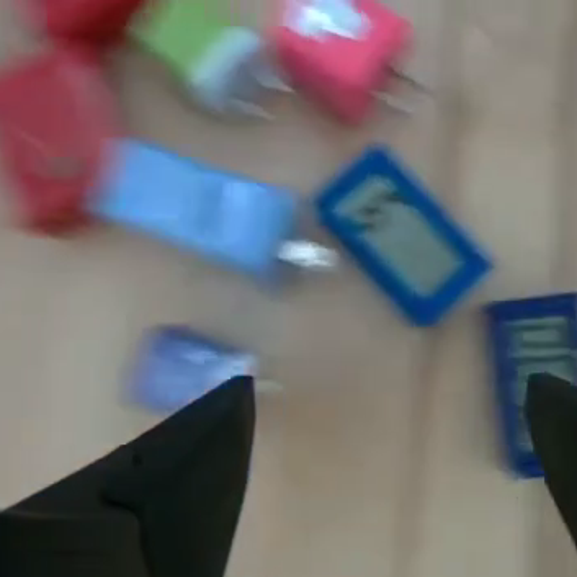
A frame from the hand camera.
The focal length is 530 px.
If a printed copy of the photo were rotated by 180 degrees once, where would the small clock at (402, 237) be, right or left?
left

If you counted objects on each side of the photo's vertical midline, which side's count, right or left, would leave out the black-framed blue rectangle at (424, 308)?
left

